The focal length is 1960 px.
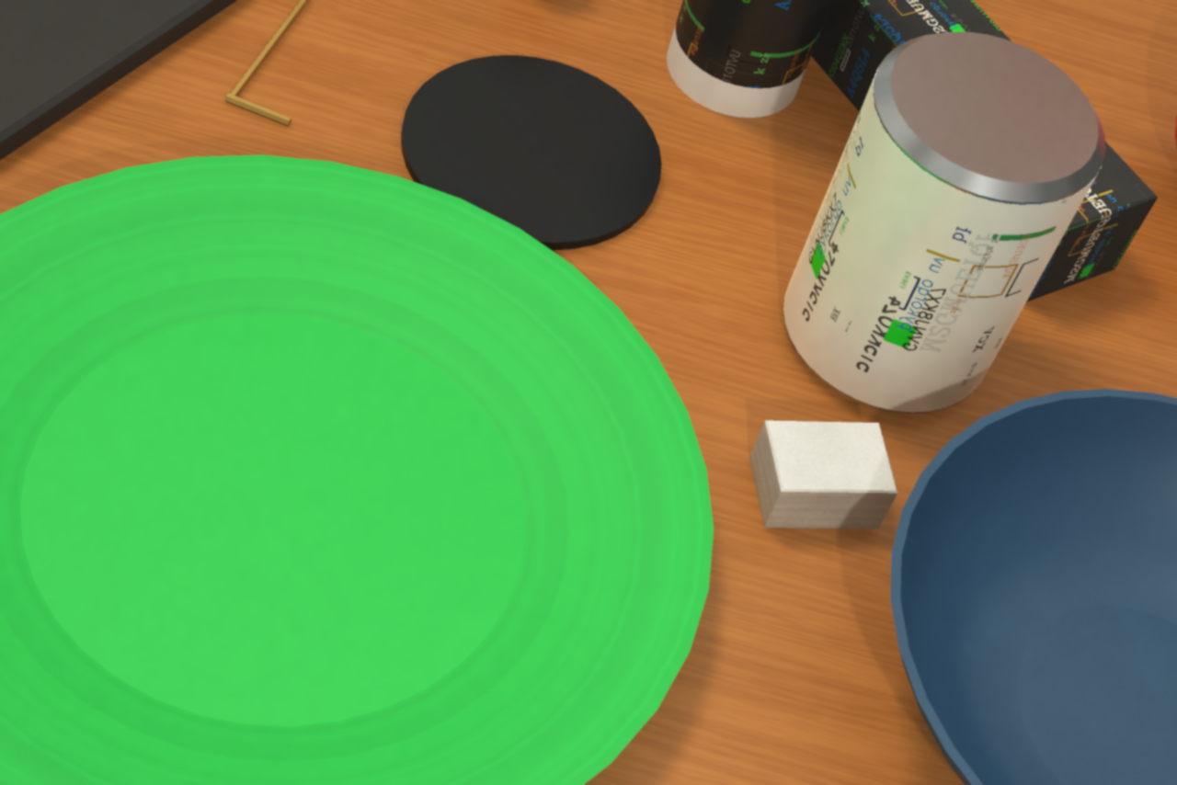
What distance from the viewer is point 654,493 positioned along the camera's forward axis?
0.60 m

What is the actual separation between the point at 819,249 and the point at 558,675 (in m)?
0.17

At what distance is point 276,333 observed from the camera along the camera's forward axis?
62.3 cm

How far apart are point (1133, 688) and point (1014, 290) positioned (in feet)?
0.42

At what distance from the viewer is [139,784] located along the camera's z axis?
1.667 feet

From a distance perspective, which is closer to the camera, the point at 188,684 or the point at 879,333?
the point at 188,684

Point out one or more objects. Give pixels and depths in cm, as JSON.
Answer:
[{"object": "coaster", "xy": [534, 147], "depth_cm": 69.9}, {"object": "block", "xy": [822, 474], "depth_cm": 60.9}]

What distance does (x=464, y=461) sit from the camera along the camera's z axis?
1.988ft

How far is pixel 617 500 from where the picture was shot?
0.60 metres

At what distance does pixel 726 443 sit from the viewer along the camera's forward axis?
0.64m

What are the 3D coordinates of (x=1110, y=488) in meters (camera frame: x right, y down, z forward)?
(0.167, 0.031, 0.628)

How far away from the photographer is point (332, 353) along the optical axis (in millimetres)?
622

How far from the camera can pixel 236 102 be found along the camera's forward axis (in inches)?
27.02

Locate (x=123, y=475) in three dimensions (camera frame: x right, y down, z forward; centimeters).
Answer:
(-13.7, 2.5, 57.8)

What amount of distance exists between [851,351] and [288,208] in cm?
19.0

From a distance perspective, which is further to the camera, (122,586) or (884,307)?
(884,307)

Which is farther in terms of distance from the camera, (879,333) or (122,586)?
(879,333)

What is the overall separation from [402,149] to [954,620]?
0.831 ft
